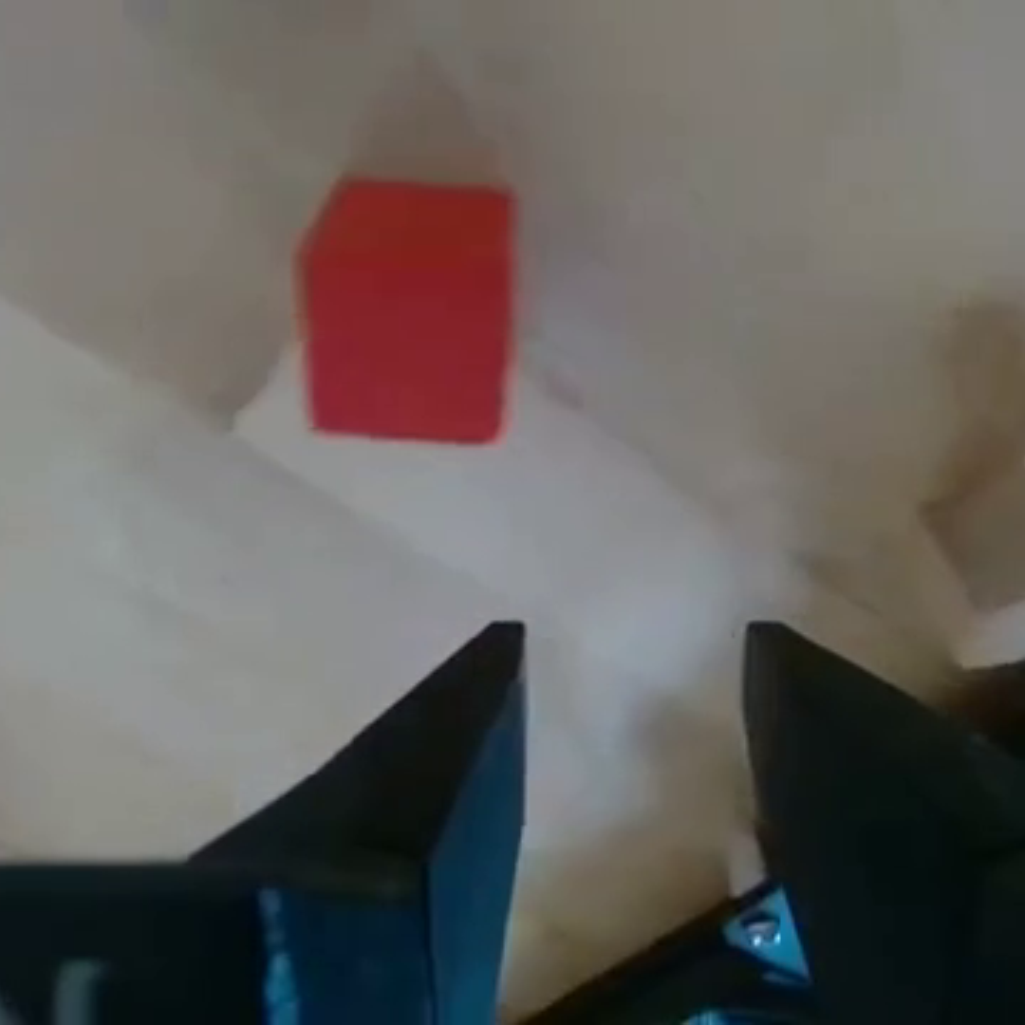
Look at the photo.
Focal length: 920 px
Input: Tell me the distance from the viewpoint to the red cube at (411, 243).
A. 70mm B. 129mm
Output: B.
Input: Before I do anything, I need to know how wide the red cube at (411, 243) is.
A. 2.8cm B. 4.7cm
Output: A.
